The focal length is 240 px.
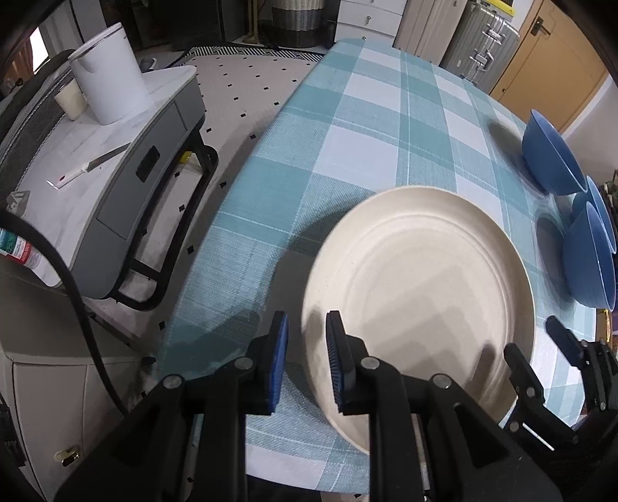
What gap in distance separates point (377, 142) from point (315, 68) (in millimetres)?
171

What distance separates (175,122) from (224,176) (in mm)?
285

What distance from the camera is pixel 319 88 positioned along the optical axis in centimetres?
24.2

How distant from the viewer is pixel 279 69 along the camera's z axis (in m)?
0.95

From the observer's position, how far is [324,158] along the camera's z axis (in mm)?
201

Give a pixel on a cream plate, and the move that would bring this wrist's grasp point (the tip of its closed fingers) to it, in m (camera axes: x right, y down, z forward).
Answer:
(425, 278), offset (0.086, -0.018, 0.027)

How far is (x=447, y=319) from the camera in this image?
149mm

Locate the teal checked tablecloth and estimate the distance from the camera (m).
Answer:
(367, 128), 0.222 m

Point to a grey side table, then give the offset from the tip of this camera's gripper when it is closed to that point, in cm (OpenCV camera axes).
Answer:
(116, 162), offset (-33.5, -19.9, 16.1)

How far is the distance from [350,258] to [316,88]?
22.9 cm

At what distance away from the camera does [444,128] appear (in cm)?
24.3

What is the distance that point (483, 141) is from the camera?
0.25 meters

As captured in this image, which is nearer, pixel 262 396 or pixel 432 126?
pixel 262 396

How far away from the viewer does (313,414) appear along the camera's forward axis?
135 mm

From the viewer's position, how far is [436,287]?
15.6cm

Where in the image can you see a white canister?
[110, 81]

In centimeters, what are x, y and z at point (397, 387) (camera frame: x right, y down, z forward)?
(2.8, 4.1, 6.2)

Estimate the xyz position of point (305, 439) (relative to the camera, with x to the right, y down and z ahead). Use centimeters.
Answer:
(-0.1, 12.7, 12.8)

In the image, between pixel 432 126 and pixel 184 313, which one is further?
pixel 432 126

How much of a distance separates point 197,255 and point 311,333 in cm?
10.2

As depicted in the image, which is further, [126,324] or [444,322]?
[126,324]
